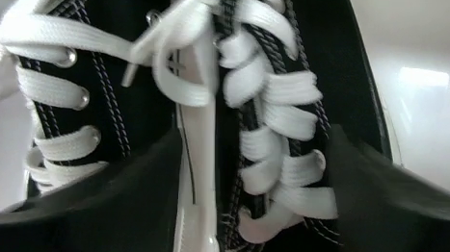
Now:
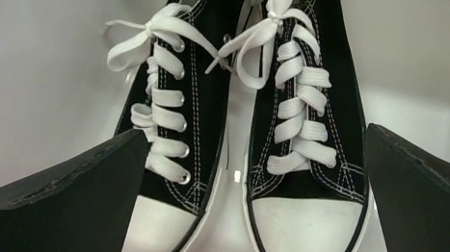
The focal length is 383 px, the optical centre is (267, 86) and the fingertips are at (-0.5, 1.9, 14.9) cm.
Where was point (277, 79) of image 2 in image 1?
[229, 97]
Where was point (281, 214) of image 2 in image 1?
out of view
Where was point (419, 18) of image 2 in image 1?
out of view
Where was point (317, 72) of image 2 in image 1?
[293, 82]
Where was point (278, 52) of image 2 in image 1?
[224, 50]
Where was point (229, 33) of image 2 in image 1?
[157, 7]
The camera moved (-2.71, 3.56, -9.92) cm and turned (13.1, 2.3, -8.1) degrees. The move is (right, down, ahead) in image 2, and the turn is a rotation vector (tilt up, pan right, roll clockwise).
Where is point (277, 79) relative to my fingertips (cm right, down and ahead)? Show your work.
In image 1: (229, 97)
Lens distortion: small
Without the rotation = (229, 97) rotated by (-13.1, -2.3, 8.1) degrees = (204, 180)
Shift in y = 180 - 79 = 101 px
Pixels from centre = 180 - 86 = 94 px
Depth = (focal length * move down - pixels from centre * move ahead) / shift = (383 * 3.56 - 94 * (-9.92)) / 101 = (1363.48 - (-932.48)) / 101 = 2295.96 / 101 = 22.7 cm
Right of the camera = (x - centre x) * depth / focal length = (277 - 267) * 22.7 / 383 = 0.6 cm
Down from the camera = (y - centre y) * depth / focal length = (79 - 86) * 22.7 / 383 = -0.4 cm
From the fingertips = (right, down, depth) - fingertips = (0.6, -0.4, 22.7) - (-0.5, 1.9, 14.9) = (1.1, -2.3, 7.8) cm
Between the fingers? no
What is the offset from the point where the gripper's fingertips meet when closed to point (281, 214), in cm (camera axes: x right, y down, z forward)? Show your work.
In image 1: out of view, so can't triangulate
Estimated depth: about 22.8 cm
Right of the camera = (x - centre x) * depth / focal length = (281 - 267) * 22.8 / 383 = 0.8 cm
Down from the camera = (y - centre y) * depth / focal length = (214 - 86) * 22.8 / 383 = 7.6 cm
From the fingertips = (right, down, depth) - fingertips = (0.8, 7.6, 22.8) - (-0.5, 1.9, 14.9) = (1.3, 5.7, 7.9) cm
Between the fingers? no
